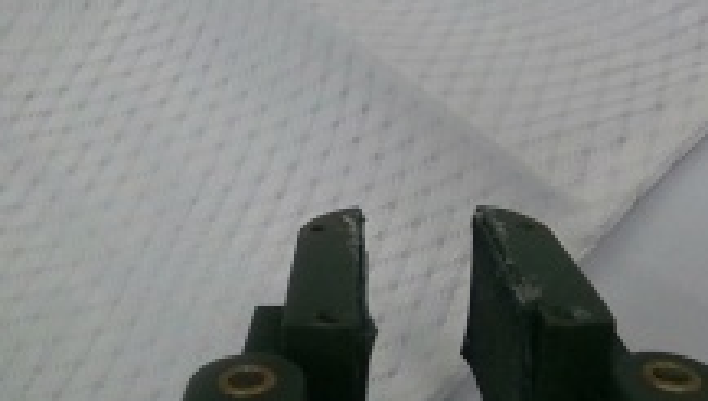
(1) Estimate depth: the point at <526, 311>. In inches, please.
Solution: Estimated at 3.0 inches.
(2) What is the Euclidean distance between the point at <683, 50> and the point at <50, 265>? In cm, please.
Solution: Somewhere around 15.4 centimetres.
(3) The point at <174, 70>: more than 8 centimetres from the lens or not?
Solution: yes
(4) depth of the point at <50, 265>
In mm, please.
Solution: I'd estimate 162 millimetres.
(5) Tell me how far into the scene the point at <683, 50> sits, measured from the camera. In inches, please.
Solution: About 6.5 inches.
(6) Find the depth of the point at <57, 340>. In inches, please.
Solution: I'd say 6.0 inches.
